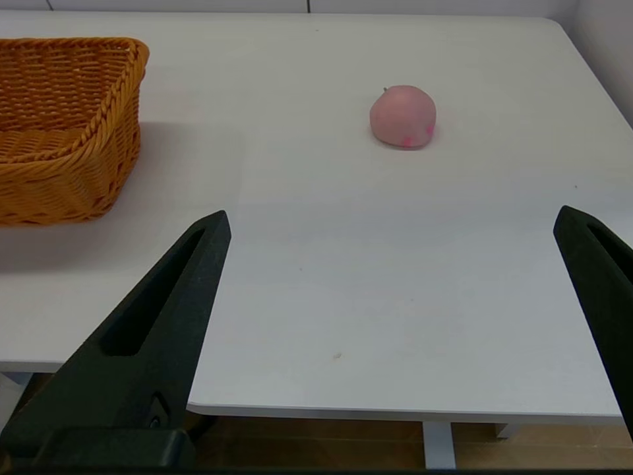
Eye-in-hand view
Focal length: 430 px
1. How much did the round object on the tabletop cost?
I can't tell what it cost, since the photo doesn't show a price.
2. Which one is more distant from the lens: point [321, 268] or the basket at [29, 125]?
It would be the basket at [29, 125].
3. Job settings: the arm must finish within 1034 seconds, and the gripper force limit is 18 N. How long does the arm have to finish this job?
1034 seconds
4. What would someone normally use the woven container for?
It is normally used for holding or carrying things such as fruit, bread or small household items.
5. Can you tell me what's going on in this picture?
Two dark gripper fingers reach over a white table that holds a pink, fruit-like object and part of an orange-brown wicker basket.
6. So how far away from us is point [474, 138] in this picture?
41.6 cm or so.
